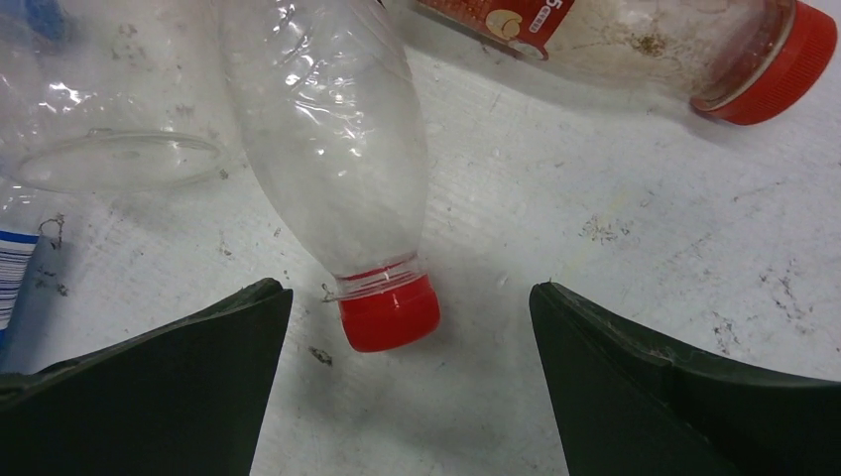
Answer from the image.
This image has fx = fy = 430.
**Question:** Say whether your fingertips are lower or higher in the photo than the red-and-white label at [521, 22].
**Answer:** Lower

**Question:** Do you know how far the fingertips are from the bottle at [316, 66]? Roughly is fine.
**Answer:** Around 8cm

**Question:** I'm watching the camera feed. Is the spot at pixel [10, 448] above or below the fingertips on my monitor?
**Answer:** Below

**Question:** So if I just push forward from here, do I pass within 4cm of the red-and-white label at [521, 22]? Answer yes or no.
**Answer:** No

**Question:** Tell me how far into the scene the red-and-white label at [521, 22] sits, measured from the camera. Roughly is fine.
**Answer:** Around 14cm

